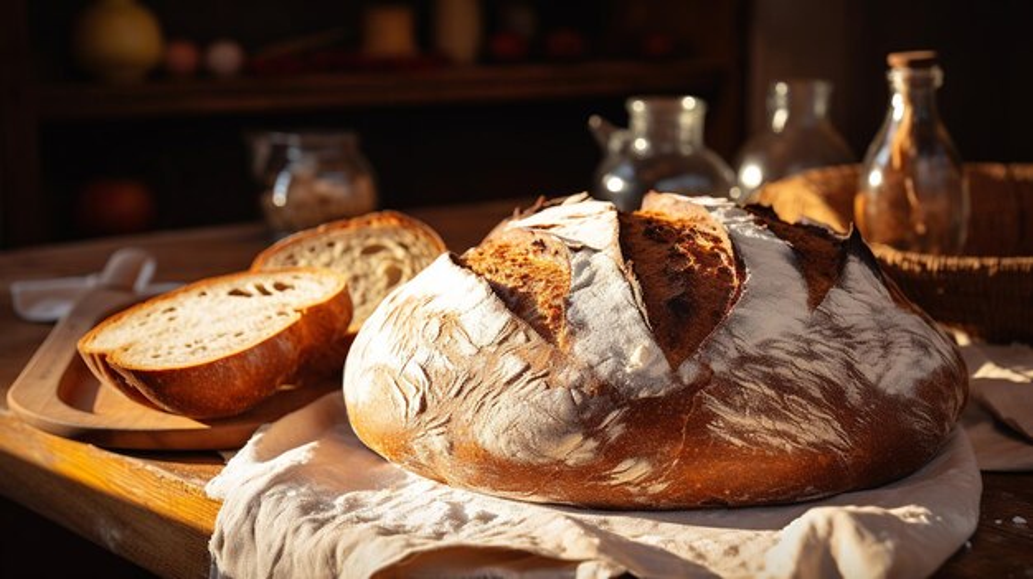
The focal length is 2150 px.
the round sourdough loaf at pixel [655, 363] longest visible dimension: 30 cm
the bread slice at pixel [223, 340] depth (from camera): 118 cm
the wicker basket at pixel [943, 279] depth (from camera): 122 cm
